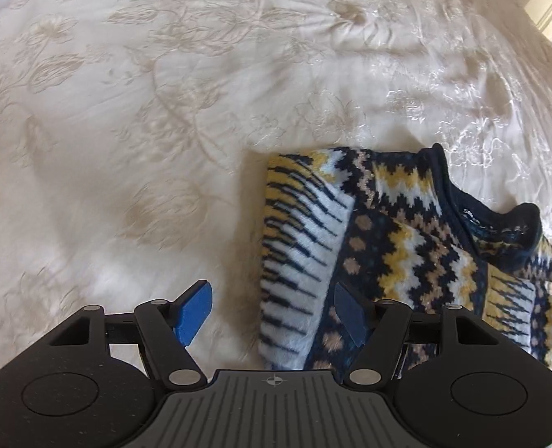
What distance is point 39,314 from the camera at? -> about 144 millimeters
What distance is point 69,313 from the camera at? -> about 151 millimeters
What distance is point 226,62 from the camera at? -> about 250 millimeters
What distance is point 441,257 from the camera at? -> about 211 millimeters
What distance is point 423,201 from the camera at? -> about 235 millimeters
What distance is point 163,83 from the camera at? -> about 224 millimeters
